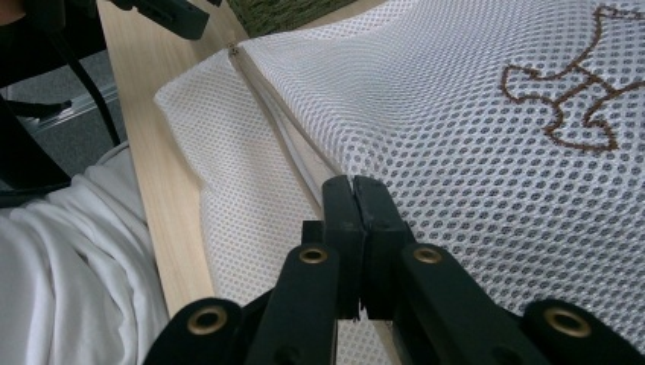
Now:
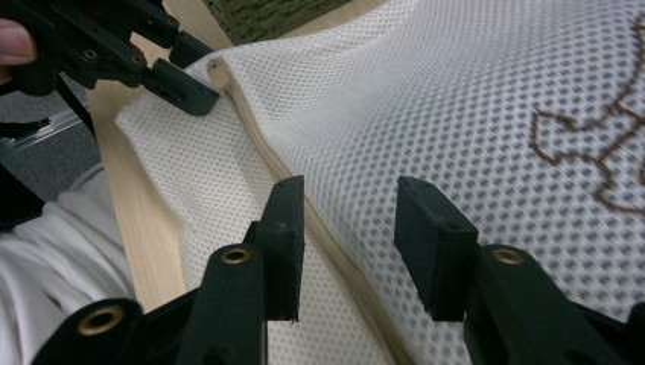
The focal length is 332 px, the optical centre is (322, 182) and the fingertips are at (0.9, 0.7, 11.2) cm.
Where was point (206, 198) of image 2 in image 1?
[224, 164]
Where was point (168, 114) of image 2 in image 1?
[195, 94]
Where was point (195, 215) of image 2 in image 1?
[214, 177]
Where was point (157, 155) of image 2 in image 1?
[186, 129]
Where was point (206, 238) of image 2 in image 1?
[222, 196]
